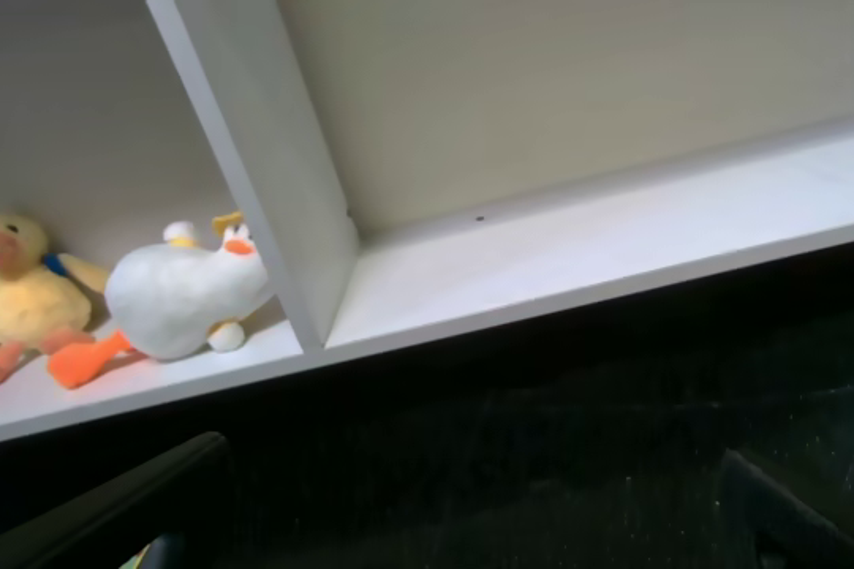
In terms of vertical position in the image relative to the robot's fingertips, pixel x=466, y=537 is further down.
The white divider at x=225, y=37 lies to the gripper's left.
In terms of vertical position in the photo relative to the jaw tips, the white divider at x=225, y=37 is further up.
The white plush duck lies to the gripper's left.
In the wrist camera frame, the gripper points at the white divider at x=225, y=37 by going up.
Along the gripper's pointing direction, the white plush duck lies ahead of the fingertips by 206 mm.
